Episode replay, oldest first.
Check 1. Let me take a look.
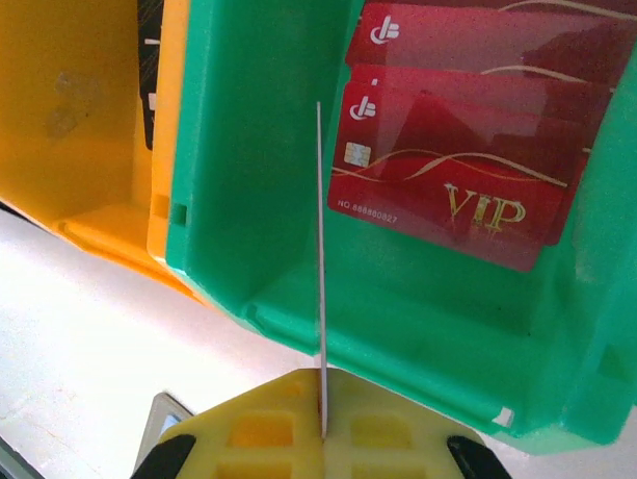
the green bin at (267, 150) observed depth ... 13.9 centimetres.
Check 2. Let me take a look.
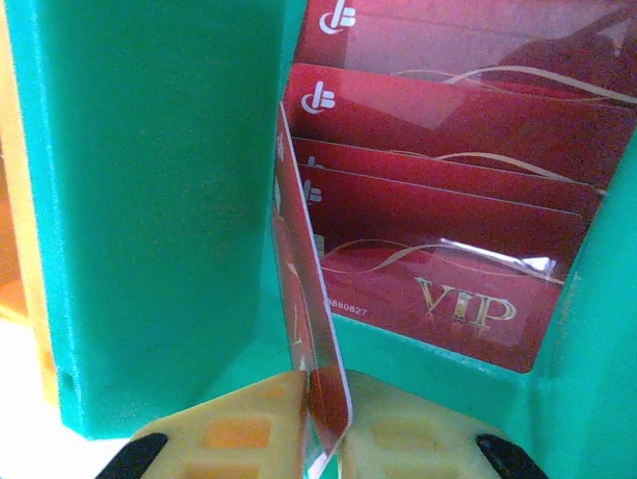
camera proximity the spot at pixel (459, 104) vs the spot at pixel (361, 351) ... The spot at pixel (459, 104).
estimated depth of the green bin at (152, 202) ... 9.8 centimetres.
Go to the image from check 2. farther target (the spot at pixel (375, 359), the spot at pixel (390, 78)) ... The spot at pixel (375, 359).
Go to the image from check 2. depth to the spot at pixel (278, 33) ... 12.1 centimetres.
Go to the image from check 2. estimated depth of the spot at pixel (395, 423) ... 7.0 centimetres.
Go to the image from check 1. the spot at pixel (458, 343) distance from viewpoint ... 14.3 centimetres.
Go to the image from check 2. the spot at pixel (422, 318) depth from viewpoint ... 12.9 centimetres.
